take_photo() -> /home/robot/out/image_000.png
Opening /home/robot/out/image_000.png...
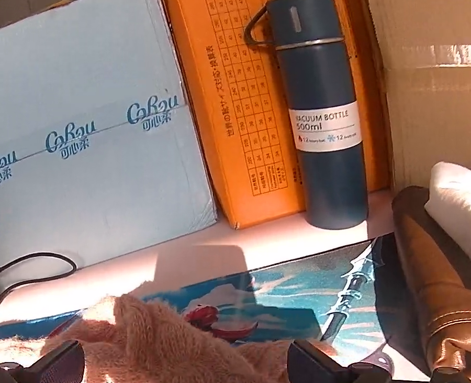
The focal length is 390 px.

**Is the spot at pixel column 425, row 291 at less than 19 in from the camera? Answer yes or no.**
yes

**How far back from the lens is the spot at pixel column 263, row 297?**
approx. 11.1 in

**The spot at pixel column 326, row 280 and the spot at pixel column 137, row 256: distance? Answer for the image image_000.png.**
approx. 8.1 in

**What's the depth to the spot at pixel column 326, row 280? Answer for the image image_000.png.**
approx. 11.2 in

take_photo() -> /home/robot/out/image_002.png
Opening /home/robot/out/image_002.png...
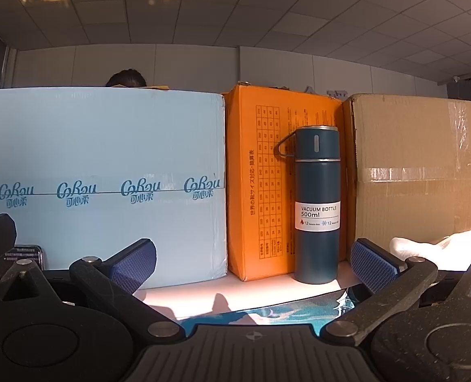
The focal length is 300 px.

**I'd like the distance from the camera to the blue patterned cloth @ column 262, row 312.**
approx. 12.7 in

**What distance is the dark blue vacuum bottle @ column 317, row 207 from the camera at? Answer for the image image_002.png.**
approx. 15.4 in

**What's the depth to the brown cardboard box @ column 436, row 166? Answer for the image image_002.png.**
approx. 16.1 in

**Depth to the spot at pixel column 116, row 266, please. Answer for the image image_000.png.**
approx. 15.0 in

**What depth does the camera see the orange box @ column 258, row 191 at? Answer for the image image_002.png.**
approx. 16.8 in

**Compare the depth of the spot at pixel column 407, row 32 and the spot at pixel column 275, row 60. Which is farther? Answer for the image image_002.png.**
the spot at pixel column 275, row 60

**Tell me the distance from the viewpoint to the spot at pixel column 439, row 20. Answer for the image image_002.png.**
approx. 100.2 in

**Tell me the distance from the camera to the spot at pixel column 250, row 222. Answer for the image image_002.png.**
approx. 16.7 in

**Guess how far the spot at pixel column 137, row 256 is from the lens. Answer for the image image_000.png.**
approx. 15.6 in

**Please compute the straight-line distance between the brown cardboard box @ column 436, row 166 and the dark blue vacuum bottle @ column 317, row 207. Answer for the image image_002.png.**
approx. 8.8 in

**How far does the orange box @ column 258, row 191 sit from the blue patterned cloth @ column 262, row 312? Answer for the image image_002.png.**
approx. 6.8 in

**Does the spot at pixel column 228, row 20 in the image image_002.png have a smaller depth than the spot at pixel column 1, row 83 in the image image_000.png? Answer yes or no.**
no

